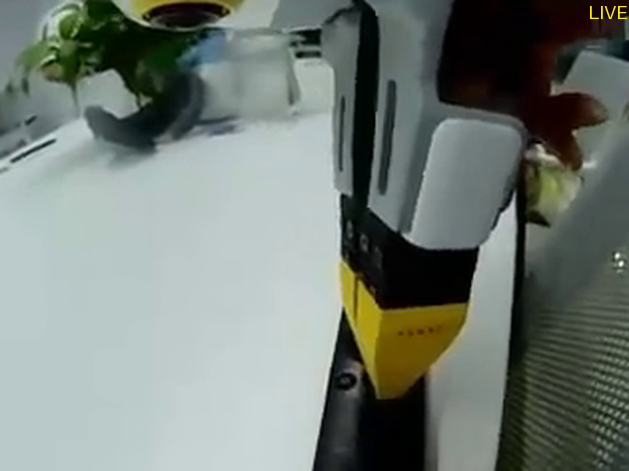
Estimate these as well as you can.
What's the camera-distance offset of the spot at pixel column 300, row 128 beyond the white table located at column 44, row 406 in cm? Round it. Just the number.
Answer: 37
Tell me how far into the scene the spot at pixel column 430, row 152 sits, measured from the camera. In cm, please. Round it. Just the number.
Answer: 8
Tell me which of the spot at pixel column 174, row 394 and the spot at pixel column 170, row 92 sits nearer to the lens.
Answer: spot at pixel column 174, row 394
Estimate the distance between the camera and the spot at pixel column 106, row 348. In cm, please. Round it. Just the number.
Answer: 21
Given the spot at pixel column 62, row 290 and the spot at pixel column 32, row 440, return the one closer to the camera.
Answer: spot at pixel column 32, row 440
